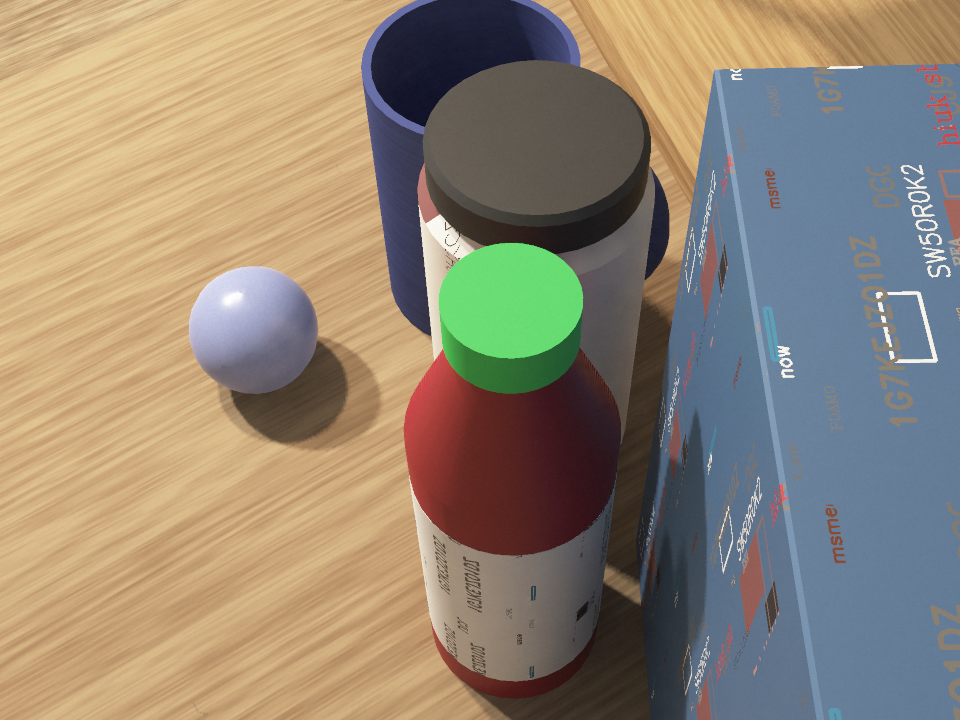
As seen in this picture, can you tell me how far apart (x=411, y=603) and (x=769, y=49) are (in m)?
0.28

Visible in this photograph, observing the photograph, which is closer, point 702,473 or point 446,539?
point 702,473

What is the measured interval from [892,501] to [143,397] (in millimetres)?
317

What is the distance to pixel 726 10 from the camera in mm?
535

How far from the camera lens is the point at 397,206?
412 millimetres

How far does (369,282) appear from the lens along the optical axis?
0.48 m

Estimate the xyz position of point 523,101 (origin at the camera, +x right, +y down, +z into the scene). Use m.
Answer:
(0.011, -0.067, 0.329)

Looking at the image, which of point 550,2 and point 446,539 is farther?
point 550,2

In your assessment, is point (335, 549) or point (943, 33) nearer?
point (335, 549)

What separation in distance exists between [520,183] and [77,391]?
214 millimetres

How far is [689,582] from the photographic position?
0.29 meters

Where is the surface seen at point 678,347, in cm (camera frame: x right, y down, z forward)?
(4.7, -0.3, 30.2)

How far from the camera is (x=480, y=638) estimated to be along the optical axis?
0.35m

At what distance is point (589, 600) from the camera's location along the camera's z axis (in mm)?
349

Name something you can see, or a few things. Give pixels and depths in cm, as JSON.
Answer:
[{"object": "bottle", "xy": [512, 474], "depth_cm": 28.1}]

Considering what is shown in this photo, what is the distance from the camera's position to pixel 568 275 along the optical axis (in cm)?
26.5

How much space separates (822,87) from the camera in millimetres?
240

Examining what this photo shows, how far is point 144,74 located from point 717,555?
15.15 inches
